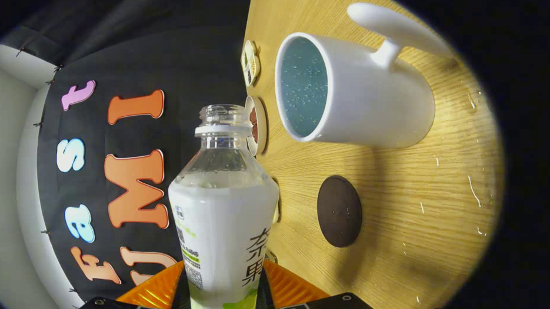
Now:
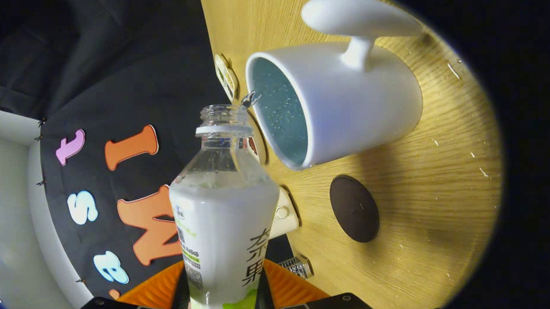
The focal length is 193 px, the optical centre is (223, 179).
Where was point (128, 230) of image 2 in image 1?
[109, 187]
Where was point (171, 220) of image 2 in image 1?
[154, 187]
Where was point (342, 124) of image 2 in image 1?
[359, 112]
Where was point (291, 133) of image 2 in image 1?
[304, 114]
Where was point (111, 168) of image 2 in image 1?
[110, 122]
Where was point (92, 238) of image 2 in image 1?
[70, 188]
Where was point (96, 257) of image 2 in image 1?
[68, 209]
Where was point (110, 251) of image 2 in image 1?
[85, 205]
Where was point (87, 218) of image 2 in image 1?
[72, 167]
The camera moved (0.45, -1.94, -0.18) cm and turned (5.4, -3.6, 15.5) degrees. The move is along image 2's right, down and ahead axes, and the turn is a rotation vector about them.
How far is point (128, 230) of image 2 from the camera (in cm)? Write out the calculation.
Same point in image 1: (109, 187)
Lens distortion: too large to triangulate
Depth ≈ 77.0 cm
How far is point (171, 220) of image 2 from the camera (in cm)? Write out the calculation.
Same point in image 1: (154, 187)
Lens distortion: too large to triangulate
Depth ≈ 74.2 cm
